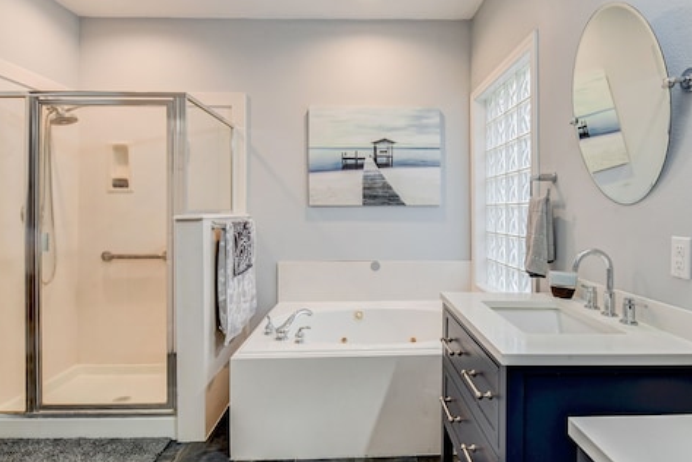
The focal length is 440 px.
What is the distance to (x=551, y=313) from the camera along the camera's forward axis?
1579mm

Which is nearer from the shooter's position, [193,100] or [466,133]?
[193,100]

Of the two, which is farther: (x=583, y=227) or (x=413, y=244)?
(x=413, y=244)

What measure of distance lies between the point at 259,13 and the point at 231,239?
5.57ft

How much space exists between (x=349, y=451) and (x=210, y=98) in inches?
98.8

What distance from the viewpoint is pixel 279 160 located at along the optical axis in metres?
3.25

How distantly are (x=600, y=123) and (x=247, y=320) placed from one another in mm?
2281

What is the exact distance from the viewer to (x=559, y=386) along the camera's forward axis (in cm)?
102

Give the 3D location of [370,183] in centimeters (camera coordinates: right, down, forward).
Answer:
(18, -35, 321)

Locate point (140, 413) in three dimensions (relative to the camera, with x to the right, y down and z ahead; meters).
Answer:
(-1.11, 0.99, 2.47)

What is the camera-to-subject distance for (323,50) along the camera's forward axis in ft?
10.5

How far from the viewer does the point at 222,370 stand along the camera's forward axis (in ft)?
8.88

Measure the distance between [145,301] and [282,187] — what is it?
118cm

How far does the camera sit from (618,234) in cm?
146

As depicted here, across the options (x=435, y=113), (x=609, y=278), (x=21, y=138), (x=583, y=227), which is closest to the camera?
(x=609, y=278)

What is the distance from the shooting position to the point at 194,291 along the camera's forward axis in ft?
7.89

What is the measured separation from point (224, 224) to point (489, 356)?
1.85 meters

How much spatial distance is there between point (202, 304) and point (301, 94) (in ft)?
5.53

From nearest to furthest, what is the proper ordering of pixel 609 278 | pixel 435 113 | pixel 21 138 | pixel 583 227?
1. pixel 609 278
2. pixel 583 227
3. pixel 21 138
4. pixel 435 113

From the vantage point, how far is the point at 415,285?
3.24 meters

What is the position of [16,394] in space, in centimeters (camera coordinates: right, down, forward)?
(-186, 92, 262)

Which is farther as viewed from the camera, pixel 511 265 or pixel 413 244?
pixel 413 244

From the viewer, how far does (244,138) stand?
322cm
